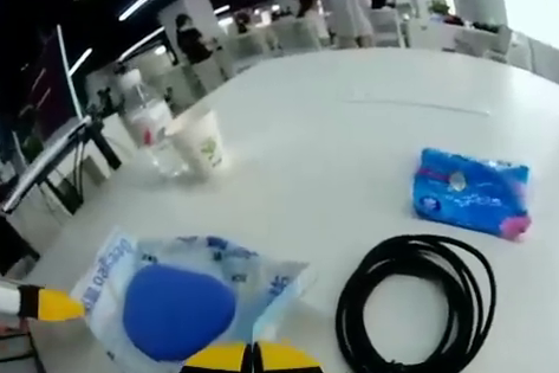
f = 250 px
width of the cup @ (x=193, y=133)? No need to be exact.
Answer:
My estimate is 6 centimeters.
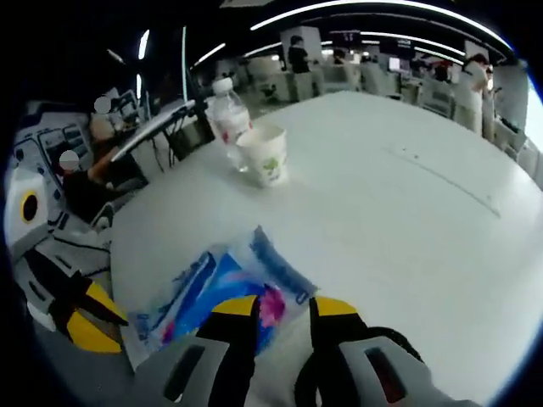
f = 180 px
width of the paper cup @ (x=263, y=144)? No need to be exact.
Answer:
My estimate is 7 centimeters.
